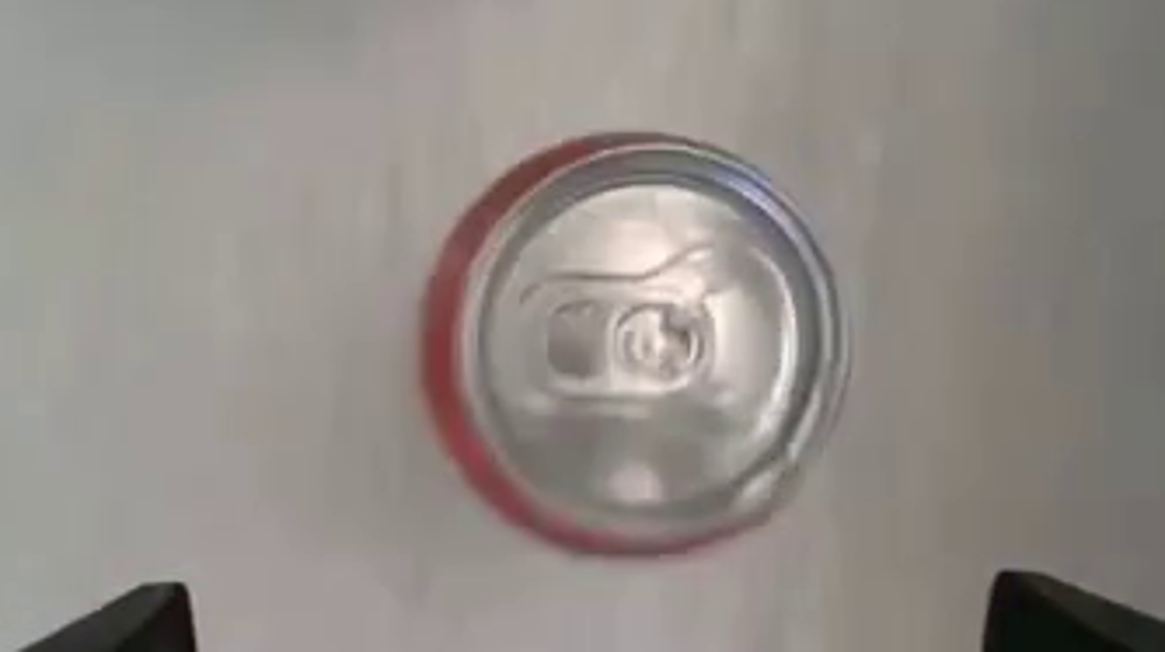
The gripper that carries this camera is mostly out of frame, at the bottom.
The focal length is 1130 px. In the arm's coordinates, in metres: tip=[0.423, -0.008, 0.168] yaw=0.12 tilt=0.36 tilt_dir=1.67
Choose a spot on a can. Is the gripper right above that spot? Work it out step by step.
Can: at (636, 332)
Going straight down, the gripper lands at: (527, 532)
Gap right in the picture ~ 0.027 m
Gap up in the picture ~ 0.048 m
Picture right, in the arm's axes = (cos(yaw), sin(yaw)) = (cos(0.12), sin(0.12)) = (0.993, 0.120)
Picture up, in the arm's axes = (-sin(yaw), cos(yaw)) = (-0.120, 0.993)
Move = gap right * picture right + gap up * picture up = 0.027 * (0.993, 0.120) + 0.048 * (-0.120, 0.993) = (0.021, 0.051) m
Target = tip + move = (0.423, -0.008) + (0.021, 0.051) = (0.444, 0.043) m
Length of the move = sqrt(0.021**2 + 0.051**2) = 0.055 m
Lined up (within 0.02 m)? 0.055 >= 0.02, so no
